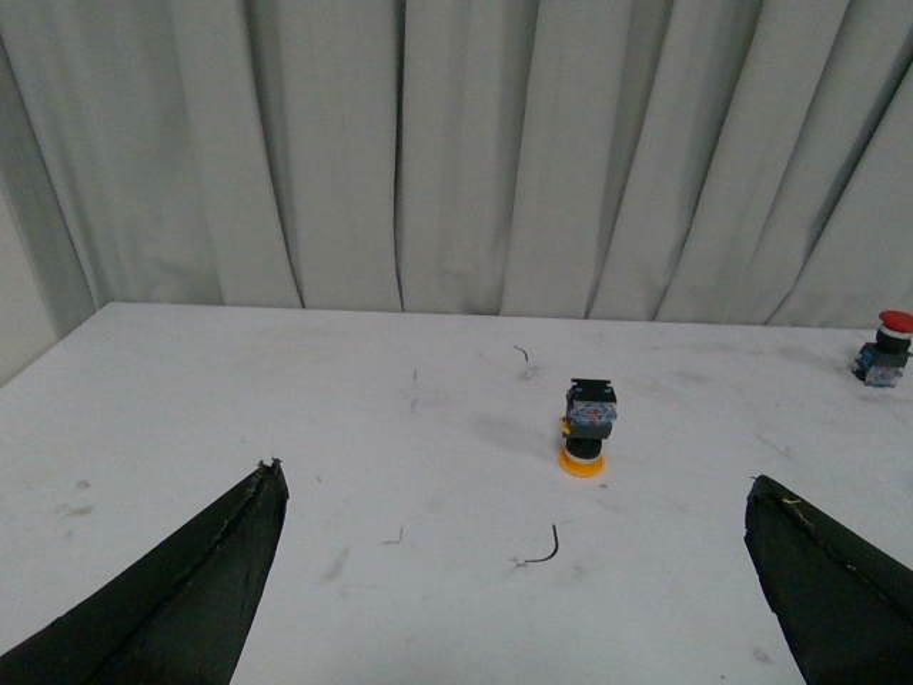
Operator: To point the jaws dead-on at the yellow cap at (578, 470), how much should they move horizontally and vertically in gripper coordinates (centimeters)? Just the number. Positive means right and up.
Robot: [9.2, -25.2]
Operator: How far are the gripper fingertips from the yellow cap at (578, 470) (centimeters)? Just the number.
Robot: 38.8
